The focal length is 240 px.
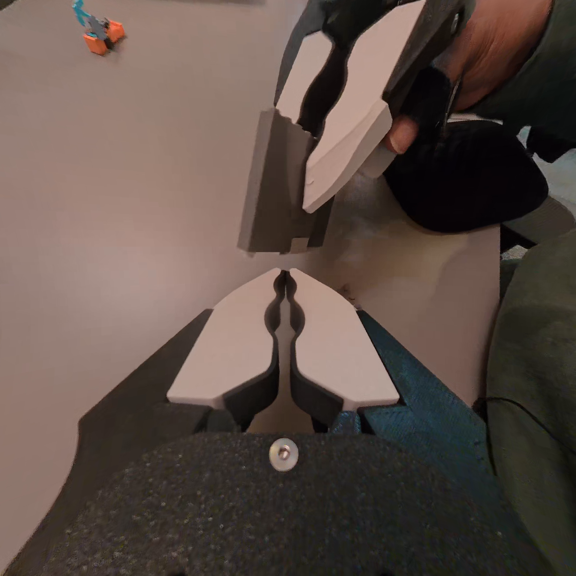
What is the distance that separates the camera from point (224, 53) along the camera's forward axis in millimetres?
281

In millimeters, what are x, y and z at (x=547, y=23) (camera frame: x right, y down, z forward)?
(154, -157, 144)

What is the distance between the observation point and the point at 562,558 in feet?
0.399

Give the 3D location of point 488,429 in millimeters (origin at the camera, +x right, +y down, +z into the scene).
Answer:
(147, 103, 177)

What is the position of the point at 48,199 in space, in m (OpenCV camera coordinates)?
(-0.188, -0.069, 0.190)

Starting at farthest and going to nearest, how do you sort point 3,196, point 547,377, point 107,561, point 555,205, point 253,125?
point 555,205 > point 253,125 > point 3,196 > point 547,377 > point 107,561

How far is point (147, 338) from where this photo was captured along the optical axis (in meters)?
0.168

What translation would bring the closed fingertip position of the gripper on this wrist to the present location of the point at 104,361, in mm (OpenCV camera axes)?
(-119, 57, 15)

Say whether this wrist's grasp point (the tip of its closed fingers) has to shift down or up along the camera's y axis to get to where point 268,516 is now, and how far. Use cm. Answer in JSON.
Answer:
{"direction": "down", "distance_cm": 4.8}

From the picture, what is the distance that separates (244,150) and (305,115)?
0.127 m

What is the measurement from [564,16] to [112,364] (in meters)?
0.348

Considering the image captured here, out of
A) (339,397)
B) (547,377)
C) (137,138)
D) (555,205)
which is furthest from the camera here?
(555,205)

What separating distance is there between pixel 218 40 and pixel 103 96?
155 millimetres

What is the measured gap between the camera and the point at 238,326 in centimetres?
8.6

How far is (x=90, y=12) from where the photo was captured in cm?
26.9

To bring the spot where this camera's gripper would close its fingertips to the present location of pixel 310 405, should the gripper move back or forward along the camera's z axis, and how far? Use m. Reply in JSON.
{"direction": "back", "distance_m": 0.072}

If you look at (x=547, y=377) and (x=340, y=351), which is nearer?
(x=340, y=351)

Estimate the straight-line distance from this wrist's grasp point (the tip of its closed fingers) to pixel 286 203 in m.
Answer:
0.040

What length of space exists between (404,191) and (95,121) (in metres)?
0.297

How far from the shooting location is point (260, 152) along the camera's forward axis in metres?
0.103

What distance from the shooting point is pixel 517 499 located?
14.1 centimetres

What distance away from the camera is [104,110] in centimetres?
22.8

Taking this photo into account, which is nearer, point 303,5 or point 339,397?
point 339,397

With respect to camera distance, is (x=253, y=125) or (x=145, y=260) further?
(x=253, y=125)

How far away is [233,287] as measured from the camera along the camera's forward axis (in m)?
0.190

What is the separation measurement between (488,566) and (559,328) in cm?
19.9

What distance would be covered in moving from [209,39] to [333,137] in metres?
0.305
